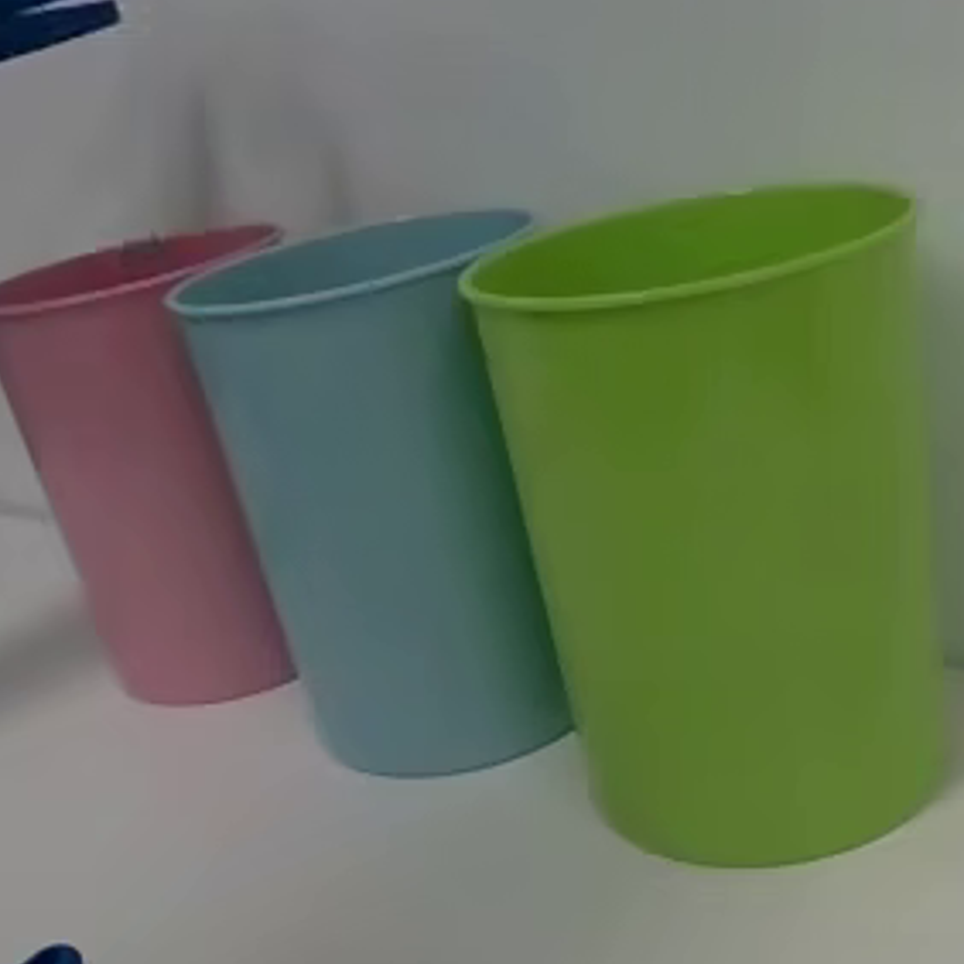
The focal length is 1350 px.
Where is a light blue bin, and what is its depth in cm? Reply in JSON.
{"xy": [387, 493], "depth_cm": 54.0}
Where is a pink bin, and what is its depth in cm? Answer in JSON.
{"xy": [128, 480], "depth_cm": 65.7}
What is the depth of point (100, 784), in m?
0.66
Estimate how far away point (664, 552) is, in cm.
45.7
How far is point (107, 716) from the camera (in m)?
0.73
